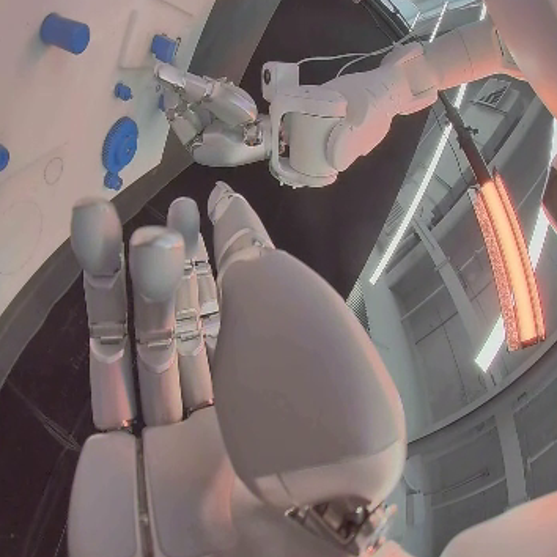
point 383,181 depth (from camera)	120.1 cm
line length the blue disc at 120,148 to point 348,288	141.3 cm
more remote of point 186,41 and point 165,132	point 165,132
